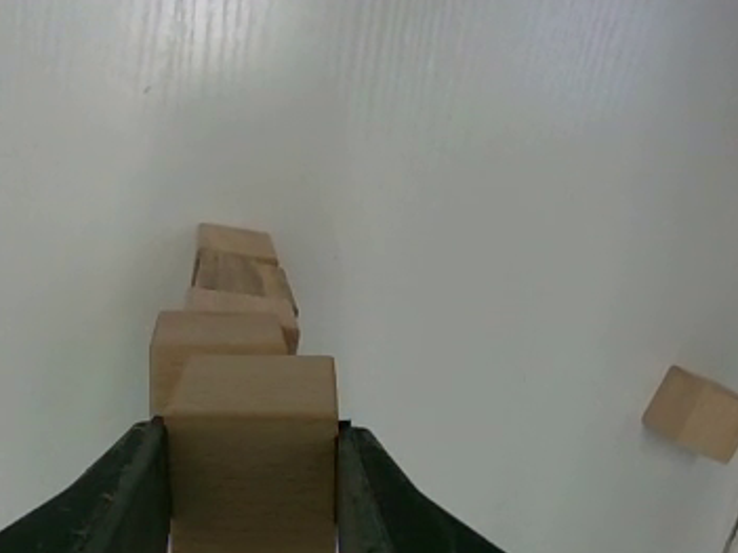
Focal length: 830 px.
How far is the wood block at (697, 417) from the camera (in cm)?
36.4
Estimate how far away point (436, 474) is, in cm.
38.8
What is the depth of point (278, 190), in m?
0.344
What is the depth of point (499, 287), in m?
0.364
